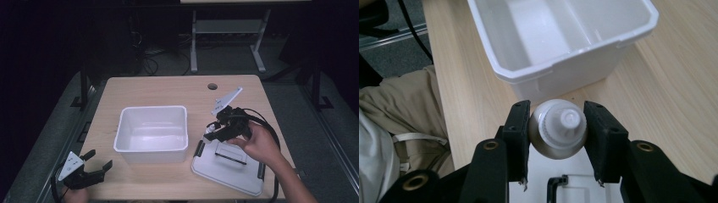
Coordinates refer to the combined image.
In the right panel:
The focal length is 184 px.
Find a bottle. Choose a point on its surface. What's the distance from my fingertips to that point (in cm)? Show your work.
Where the fingertips would meet: at (552, 115), depth ≈ 11.2 cm
Bottle: at (558, 134), depth ≈ 8.2 cm
Ahead = object depth − fingertip depth = 8.2 − 11.2 = -3.0 cm
Right of the fingertips ≈ 0.0 cm
Down from the fingertips ≈ 0.6 cm
Distance = √(ahead² + right² + down²) = √((-3.0)² + 0.0² + 0.6²) = 3.1 cm
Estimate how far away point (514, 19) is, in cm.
34.7
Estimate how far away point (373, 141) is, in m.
0.324
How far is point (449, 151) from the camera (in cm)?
41.5
